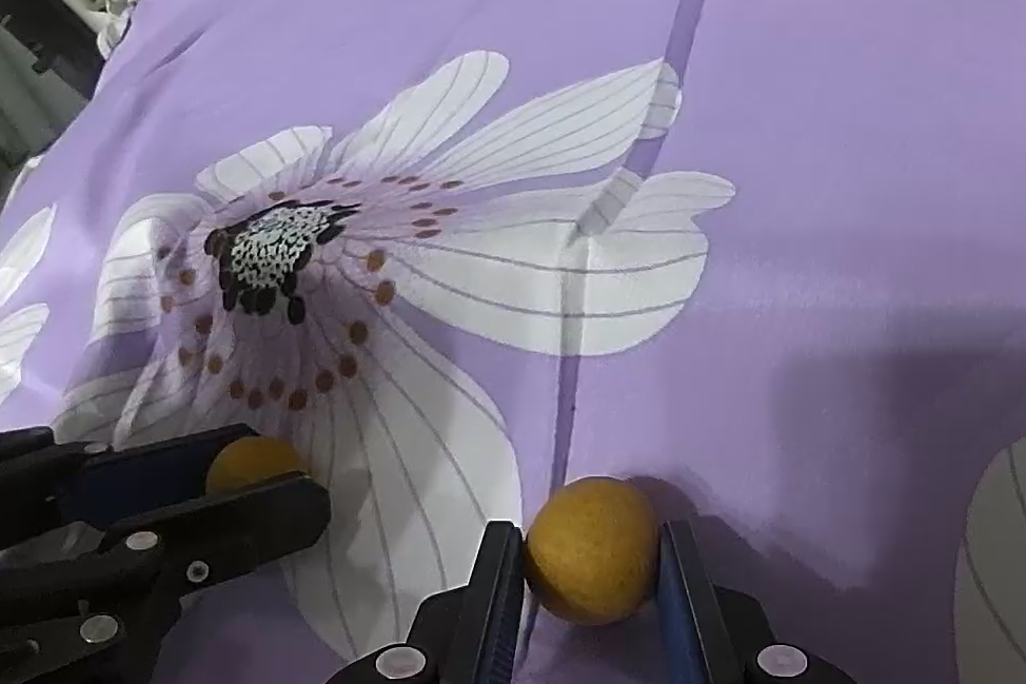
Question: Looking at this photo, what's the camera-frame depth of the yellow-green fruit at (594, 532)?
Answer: approximately 10.9cm

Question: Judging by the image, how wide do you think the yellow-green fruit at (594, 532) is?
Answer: approximately 2.3cm

